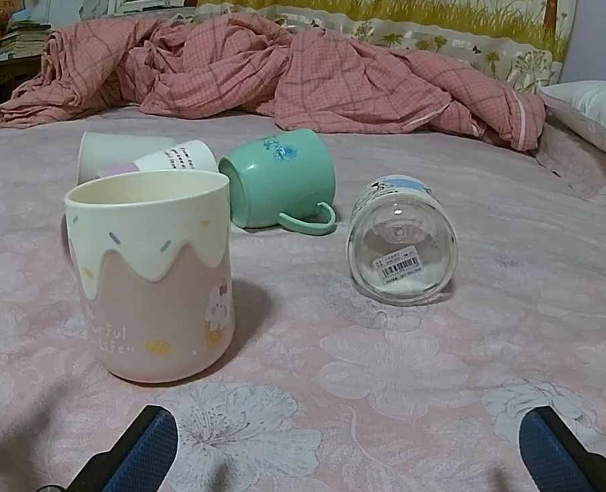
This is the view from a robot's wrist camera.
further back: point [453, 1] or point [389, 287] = point [453, 1]
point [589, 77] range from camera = 105.5 cm
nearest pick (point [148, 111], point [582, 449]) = point [582, 449]
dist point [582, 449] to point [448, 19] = 130.0 cm
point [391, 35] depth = 116.7 cm
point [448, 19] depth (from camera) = 107.1 cm
